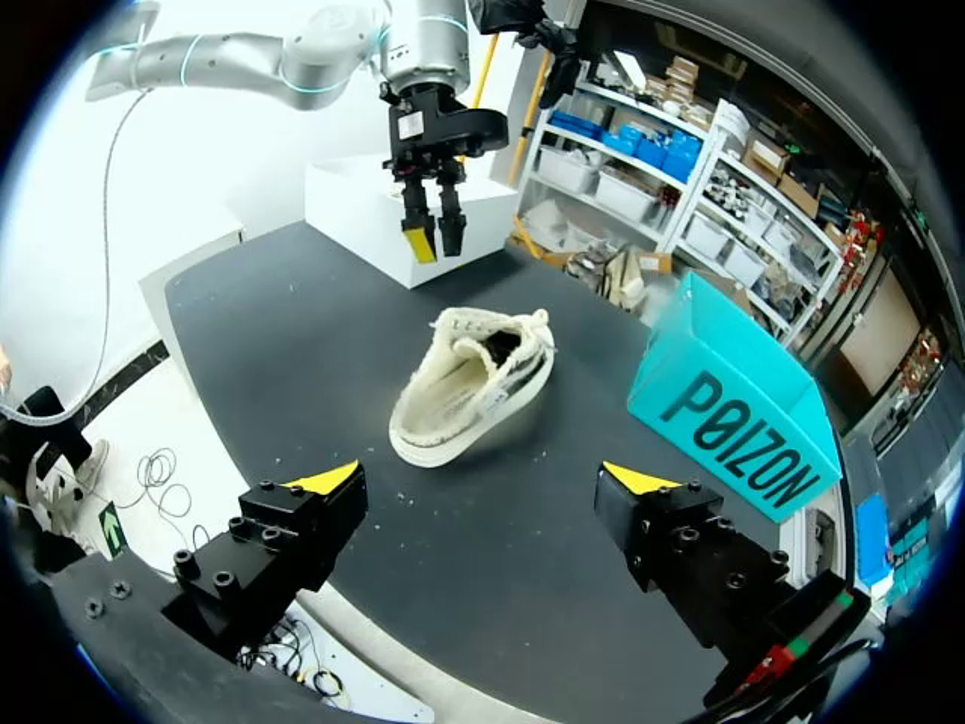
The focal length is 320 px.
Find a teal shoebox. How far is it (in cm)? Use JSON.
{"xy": [739, 400], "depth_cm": 30.7}
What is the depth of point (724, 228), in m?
1.495
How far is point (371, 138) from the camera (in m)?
1.365
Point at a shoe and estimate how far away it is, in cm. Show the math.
Position in the image: (468, 385)
Edge pixels: (422, 361), (524, 408)
Size in pixels = √((524 − 422)² + (408 − 361)²) = 112 px
Physical size ≈ 12.4 cm
Depth = focal length × physical size ÷ size in pixels = 320 × 12.4 ÷ 112 = 35.4 cm
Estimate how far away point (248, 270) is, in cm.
45.3
